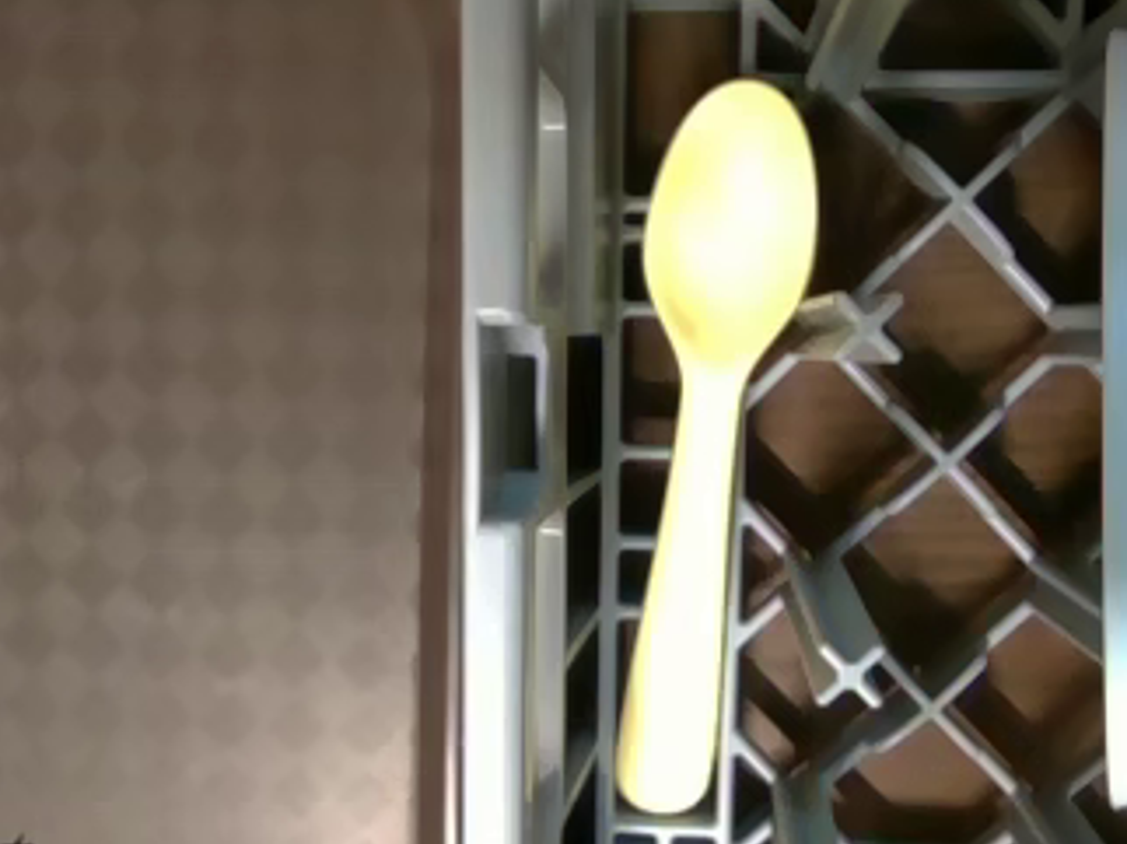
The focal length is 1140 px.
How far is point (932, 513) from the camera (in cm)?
25.5
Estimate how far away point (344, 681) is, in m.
0.28
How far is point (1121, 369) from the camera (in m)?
0.13
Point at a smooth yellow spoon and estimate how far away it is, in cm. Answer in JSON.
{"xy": [729, 208], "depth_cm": 21.2}
